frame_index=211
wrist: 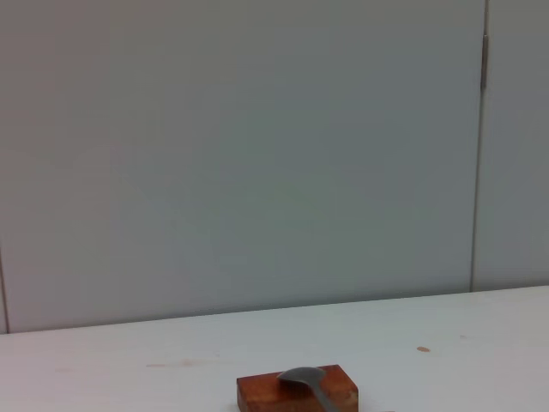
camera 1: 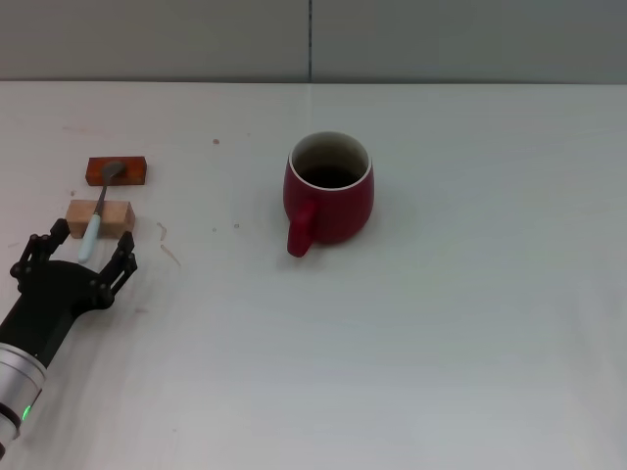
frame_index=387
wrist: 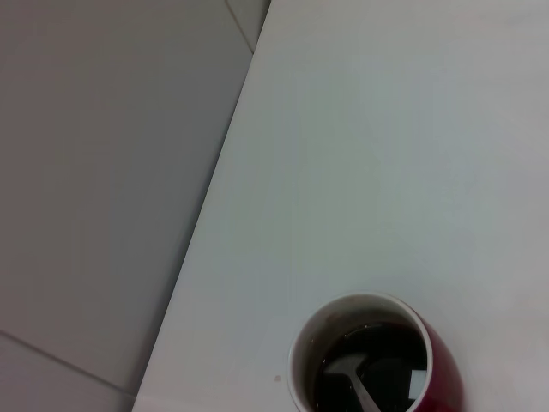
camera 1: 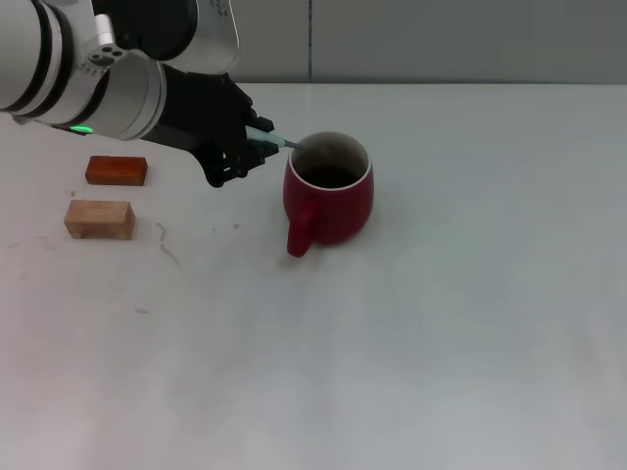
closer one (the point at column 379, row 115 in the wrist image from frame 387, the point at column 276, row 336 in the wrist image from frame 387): point at column 276, row 336 in the wrist image from frame 387
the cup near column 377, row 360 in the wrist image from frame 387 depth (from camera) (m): 0.346
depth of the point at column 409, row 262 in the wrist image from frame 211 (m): 0.472
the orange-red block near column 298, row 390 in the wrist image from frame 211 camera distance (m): 0.290
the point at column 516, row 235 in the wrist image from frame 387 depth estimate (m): 0.366
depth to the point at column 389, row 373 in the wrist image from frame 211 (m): 0.340
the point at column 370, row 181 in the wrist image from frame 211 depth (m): 0.445
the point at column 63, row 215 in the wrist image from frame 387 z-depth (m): 0.379
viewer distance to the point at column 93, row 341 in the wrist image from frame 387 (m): 0.393
